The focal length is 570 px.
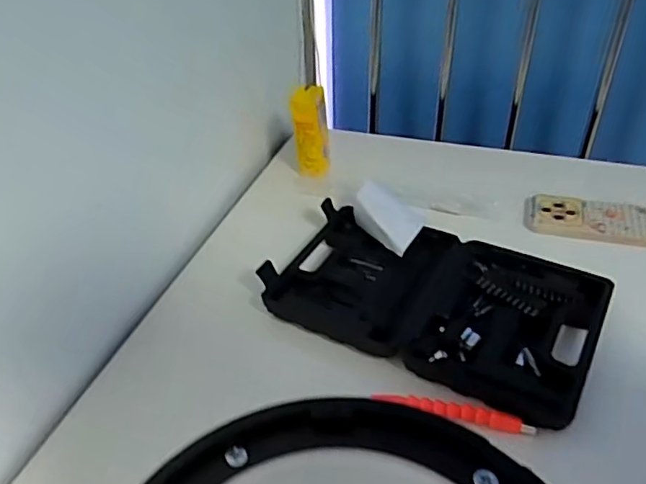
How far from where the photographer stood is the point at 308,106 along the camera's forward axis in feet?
2.726

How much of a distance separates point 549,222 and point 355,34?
57.7 centimetres

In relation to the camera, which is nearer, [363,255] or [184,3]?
[363,255]

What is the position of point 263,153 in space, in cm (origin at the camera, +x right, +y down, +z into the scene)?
(-11.0, -15.9, 103.3)

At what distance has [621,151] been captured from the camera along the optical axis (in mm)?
1019

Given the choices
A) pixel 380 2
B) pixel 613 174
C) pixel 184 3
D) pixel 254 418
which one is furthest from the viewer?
pixel 380 2

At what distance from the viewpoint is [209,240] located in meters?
0.751

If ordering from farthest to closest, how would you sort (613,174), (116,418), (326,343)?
1. (613,174)
2. (326,343)
3. (116,418)

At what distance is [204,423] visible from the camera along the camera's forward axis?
1.848ft

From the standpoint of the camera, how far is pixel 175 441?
0.554 m

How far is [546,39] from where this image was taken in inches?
39.03

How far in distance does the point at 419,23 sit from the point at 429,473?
1.068 meters

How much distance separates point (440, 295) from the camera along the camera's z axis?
0.650 meters

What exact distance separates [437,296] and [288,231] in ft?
0.781

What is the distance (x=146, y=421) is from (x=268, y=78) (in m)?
0.610

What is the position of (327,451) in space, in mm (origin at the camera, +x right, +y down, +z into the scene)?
(1, 63, 171)

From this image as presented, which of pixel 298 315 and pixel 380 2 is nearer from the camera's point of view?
pixel 298 315

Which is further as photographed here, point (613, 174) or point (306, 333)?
point (613, 174)

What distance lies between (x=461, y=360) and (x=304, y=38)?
0.685m

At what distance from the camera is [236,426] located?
17.0 centimetres

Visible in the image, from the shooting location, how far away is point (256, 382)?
588mm

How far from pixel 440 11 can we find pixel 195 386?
32.74 inches

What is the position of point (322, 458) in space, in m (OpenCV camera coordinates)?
(0.000, 0.065, 0.170)
